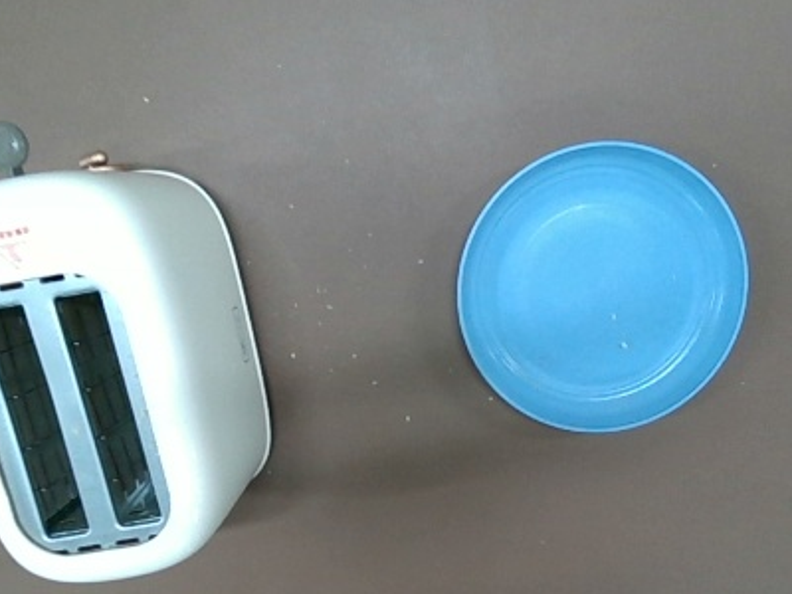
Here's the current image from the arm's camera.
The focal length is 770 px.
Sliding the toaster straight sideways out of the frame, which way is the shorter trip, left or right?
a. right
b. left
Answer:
b.
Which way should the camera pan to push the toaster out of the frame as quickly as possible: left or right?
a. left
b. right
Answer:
b.
